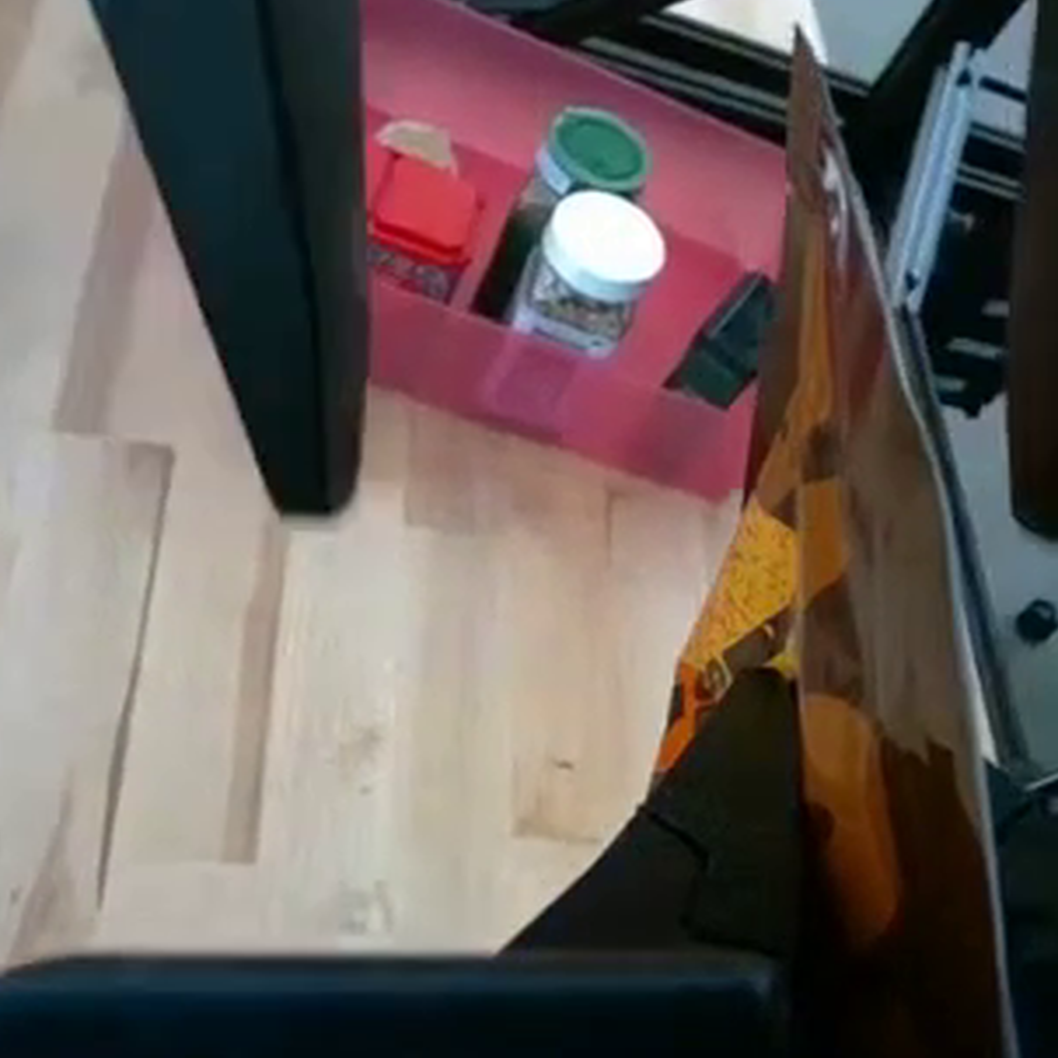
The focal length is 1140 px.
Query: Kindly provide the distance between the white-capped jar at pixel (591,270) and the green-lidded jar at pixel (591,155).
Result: Best guess: 6.2 centimeters.
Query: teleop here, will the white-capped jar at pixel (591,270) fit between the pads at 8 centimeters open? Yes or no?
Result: Yes.
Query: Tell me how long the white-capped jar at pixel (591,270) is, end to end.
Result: My estimate is 6.0 centimeters.
